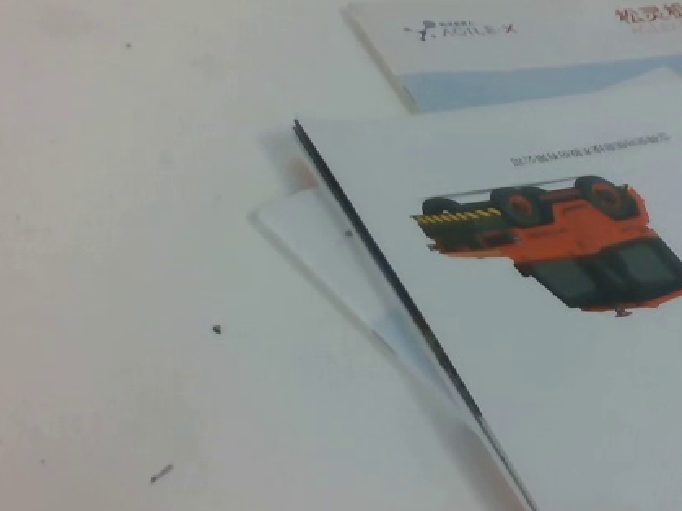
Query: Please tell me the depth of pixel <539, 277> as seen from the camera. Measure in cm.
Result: 29.0 cm.
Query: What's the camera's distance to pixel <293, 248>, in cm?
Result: 29.3 cm.
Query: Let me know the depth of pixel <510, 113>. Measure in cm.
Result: 35.9 cm.
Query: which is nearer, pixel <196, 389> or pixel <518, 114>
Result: Pixel <196, 389>.
